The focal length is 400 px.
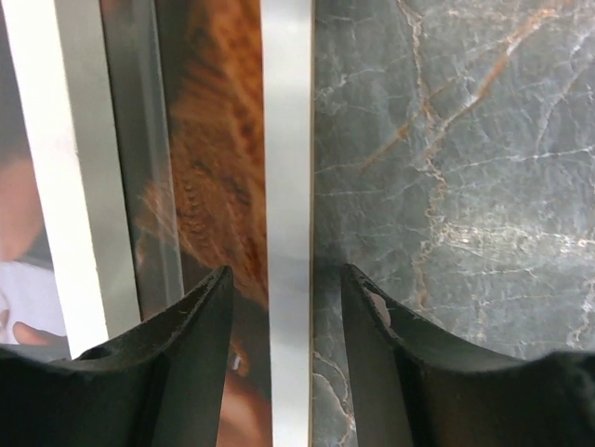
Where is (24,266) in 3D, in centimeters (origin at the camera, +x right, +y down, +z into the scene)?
(-12.6, 2.0, 18.1)

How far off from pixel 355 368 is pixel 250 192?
0.227ft

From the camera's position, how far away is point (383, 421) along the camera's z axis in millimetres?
82

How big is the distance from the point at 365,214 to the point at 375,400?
6.9 cm

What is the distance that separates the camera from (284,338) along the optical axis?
0.528 ft

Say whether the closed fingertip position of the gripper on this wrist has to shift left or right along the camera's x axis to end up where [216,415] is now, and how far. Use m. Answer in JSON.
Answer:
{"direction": "left", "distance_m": 0.019}

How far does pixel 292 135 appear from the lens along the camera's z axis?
136 mm

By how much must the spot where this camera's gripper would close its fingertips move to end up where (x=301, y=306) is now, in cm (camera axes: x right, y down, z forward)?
(0.6, 1.3, 0.7)

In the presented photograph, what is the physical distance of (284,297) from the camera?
0.155 metres

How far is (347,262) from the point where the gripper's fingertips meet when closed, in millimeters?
23

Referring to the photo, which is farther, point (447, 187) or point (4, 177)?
point (4, 177)

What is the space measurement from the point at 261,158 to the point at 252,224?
2.5 centimetres

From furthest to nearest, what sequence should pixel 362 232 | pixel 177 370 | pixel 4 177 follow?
1. pixel 4 177
2. pixel 362 232
3. pixel 177 370

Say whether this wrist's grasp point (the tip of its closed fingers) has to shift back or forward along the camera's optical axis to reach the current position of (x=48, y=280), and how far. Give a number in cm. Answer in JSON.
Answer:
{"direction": "forward", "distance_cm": 3.1}

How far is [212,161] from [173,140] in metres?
0.017

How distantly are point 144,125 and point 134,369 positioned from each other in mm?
109

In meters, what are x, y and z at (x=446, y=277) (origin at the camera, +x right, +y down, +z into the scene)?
(0.053, 0.019, 0.144)

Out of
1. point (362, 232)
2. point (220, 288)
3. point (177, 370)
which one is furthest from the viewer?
point (362, 232)

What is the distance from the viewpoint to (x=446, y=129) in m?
0.130

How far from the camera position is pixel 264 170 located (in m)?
0.141

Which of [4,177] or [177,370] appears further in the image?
[4,177]

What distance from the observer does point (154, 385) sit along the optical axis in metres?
0.063

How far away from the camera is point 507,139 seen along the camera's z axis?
0.127m

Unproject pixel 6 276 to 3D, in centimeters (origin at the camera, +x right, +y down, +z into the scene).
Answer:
(-13.7, 2.5, 18.6)

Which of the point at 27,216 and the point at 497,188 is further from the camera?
the point at 27,216

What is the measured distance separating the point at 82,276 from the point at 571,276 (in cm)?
17.1

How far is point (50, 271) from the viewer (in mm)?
179
